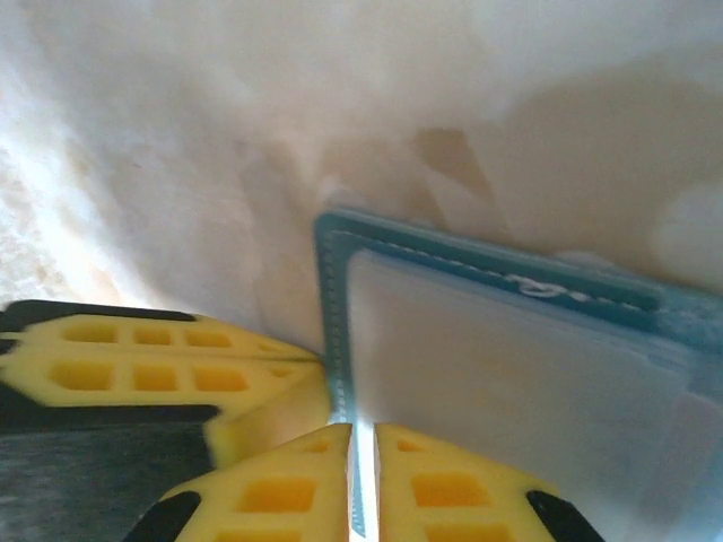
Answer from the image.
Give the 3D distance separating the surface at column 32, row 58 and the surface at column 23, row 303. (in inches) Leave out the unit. 3.3
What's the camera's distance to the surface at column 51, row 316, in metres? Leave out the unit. 0.096
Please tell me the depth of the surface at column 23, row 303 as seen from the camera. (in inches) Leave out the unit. 3.9
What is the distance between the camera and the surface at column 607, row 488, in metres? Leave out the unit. 0.070
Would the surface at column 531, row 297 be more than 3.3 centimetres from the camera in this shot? yes
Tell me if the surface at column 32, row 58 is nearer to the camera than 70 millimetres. no
